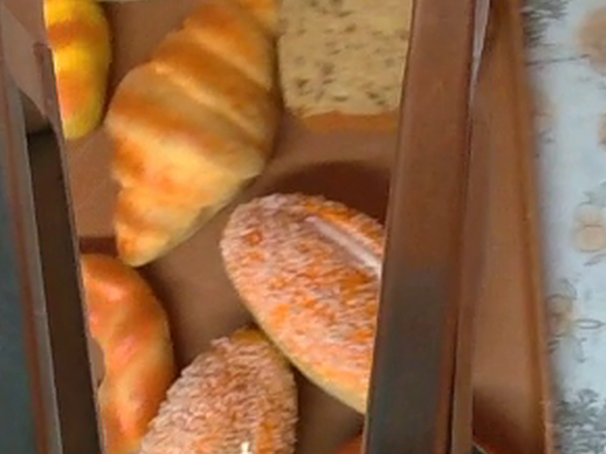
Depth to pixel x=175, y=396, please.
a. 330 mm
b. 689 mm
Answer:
a
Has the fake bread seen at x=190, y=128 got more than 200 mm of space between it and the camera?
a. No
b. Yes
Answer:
b
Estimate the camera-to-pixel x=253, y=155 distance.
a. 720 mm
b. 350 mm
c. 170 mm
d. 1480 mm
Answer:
b
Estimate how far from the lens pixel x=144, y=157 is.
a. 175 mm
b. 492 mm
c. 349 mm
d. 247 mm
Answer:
c
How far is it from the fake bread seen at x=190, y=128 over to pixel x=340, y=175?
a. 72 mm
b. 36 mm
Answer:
a
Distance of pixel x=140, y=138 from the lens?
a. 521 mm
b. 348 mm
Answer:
b
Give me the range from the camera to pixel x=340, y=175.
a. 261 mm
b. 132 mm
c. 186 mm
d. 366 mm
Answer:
d
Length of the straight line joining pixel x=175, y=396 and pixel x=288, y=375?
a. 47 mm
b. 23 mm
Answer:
a
